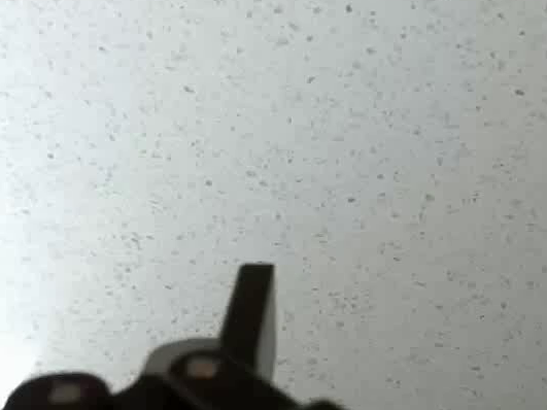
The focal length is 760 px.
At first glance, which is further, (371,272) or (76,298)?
(76,298)

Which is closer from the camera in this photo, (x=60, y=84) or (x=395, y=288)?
(x=60, y=84)

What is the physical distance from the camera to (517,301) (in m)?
0.406

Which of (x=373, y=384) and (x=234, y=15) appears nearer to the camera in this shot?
(x=234, y=15)

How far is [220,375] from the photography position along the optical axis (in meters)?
0.115

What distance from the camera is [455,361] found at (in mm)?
427

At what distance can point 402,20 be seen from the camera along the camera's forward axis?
34.8 cm

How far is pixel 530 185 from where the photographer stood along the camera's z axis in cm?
37.5

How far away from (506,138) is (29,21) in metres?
0.238

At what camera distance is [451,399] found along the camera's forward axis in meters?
0.439

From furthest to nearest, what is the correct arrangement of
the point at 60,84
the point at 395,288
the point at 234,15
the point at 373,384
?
the point at 373,384
the point at 395,288
the point at 60,84
the point at 234,15

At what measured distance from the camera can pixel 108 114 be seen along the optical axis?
0.387 m

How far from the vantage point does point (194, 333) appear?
44.0cm

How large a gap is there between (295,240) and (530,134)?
0.133 m

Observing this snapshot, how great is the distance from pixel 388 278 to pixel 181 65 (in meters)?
0.157

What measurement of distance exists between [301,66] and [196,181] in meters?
0.084

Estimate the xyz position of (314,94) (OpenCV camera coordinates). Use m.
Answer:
(0.021, -0.054, 0.368)

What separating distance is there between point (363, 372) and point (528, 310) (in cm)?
10.2

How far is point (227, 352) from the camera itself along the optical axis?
0.121 meters

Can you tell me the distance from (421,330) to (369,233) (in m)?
0.069

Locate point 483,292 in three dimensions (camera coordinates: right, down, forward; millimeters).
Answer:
(115, 48, 405)

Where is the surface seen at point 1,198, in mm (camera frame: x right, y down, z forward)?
(-144, -3, 417)

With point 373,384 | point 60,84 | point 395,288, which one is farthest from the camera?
point 373,384
